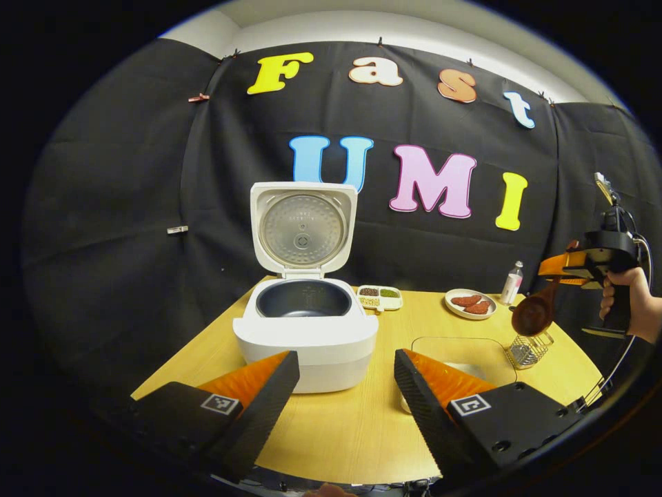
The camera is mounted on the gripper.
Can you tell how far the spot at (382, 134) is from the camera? That's 75.1 centimeters.
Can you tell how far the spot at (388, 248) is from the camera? That's 85.7 centimeters.
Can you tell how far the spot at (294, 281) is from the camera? That's 53.2 centimeters.
